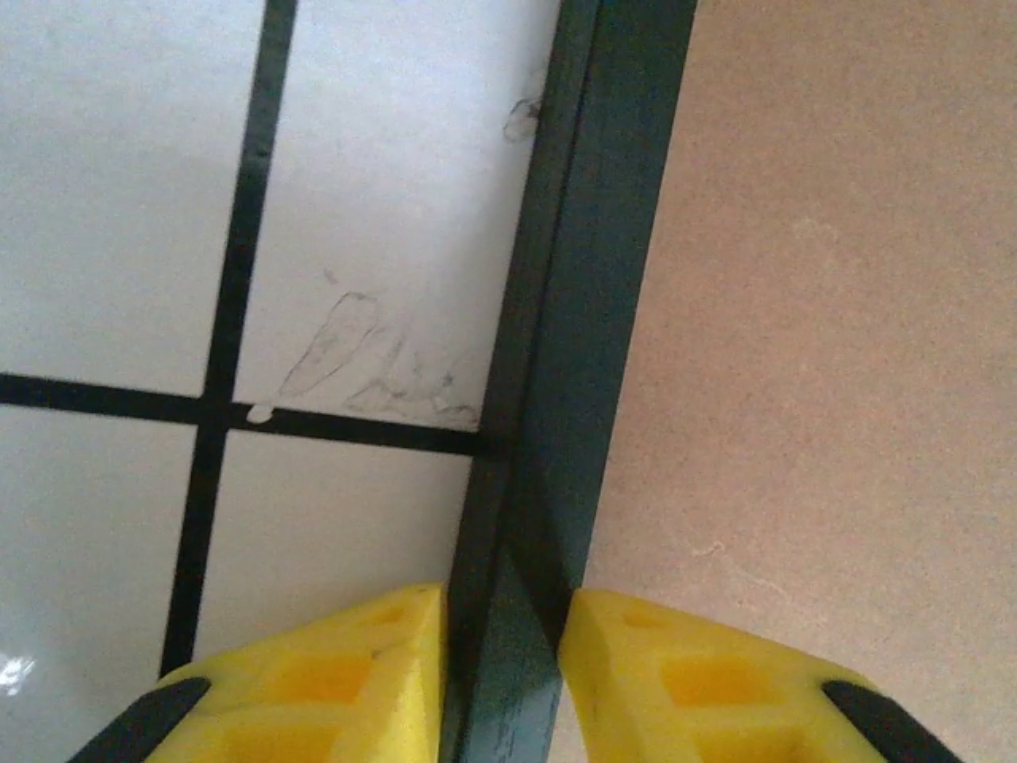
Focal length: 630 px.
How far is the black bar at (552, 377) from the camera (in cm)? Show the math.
Actual size ~ 1.9 cm
Edge pixels: (493, 366), (619, 391)
Apparent size = sqrt((619 - 493)**2 + (391 - 366)**2) = 128 px
Distance from the camera = focal length * actual size / apparent size = 630 * 1.9 / 128 = 9.4 cm
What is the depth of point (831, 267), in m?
0.123
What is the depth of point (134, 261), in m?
0.078
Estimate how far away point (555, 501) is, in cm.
9.1
